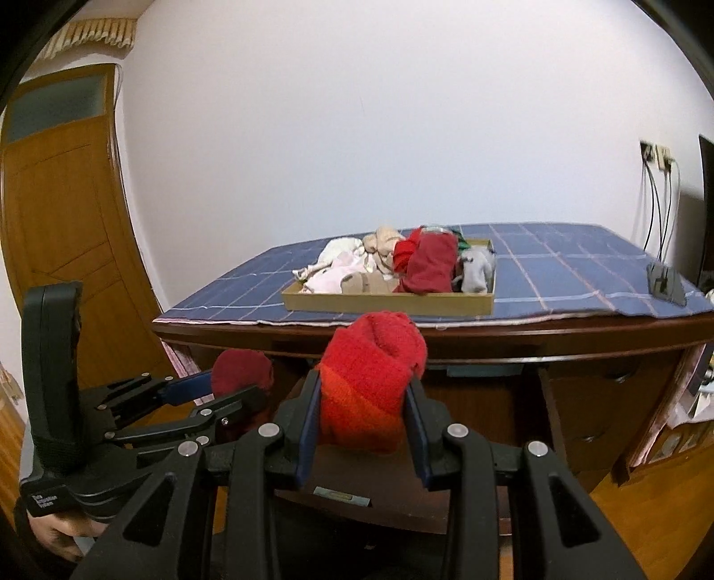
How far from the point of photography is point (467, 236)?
592 mm

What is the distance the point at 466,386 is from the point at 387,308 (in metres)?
0.18

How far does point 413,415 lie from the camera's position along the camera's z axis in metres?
0.08

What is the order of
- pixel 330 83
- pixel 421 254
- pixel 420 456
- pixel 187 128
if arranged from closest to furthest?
pixel 420 456
pixel 421 254
pixel 330 83
pixel 187 128

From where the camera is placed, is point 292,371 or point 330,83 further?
point 330,83

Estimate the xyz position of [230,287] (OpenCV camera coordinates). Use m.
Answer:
(-0.302, -0.043, 0.587)

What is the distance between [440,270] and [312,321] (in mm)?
172

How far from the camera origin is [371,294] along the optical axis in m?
0.32

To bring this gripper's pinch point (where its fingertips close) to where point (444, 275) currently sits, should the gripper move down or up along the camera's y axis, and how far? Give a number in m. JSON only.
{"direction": "up", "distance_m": 0.073}

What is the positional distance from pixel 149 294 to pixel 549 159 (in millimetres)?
1976

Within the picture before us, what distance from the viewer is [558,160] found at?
1.729 feet

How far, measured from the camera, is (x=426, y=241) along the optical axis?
1.110 feet

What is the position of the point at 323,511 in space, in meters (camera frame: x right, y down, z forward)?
(-0.031, 0.166, 0.176)

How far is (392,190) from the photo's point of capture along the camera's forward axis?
73.3 cm

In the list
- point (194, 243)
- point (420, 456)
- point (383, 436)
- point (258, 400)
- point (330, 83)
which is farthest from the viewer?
point (194, 243)

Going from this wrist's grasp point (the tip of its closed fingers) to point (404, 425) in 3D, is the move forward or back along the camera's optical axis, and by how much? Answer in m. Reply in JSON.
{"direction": "back", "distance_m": 0.031}

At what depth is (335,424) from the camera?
3.96 inches

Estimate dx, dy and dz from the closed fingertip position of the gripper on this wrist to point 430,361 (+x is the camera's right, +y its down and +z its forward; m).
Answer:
(0.079, 0.027, 0.179)

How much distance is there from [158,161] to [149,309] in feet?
2.85

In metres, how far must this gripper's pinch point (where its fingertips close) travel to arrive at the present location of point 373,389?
0.03

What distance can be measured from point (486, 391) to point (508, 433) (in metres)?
0.08

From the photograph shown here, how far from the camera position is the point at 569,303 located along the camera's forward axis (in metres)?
0.26

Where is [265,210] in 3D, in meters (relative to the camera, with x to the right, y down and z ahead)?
(-0.336, -0.338, 0.888)

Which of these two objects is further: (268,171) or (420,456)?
(268,171)

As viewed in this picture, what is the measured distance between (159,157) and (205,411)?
55.71 inches

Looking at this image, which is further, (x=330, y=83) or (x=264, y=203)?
(x=264, y=203)

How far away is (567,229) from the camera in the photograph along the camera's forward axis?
541 mm
